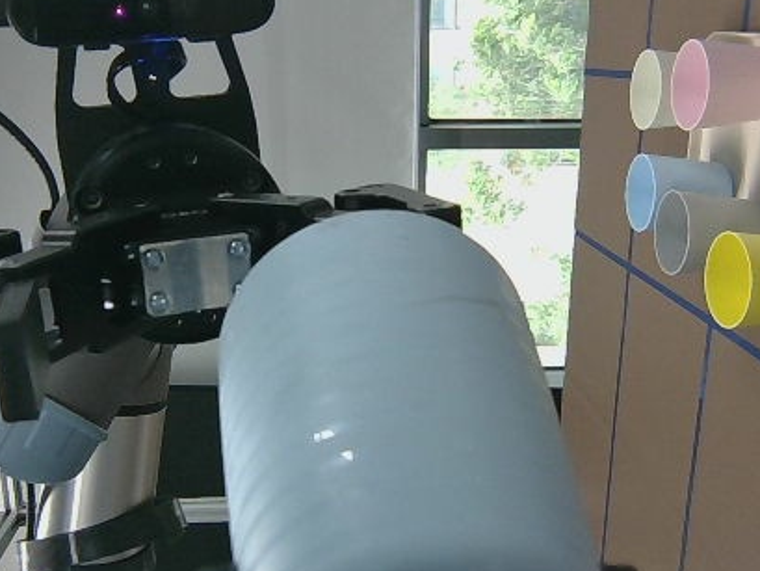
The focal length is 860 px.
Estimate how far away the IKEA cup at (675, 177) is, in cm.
81.5
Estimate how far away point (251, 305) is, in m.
0.17
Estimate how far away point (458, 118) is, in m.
2.52
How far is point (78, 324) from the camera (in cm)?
22.7
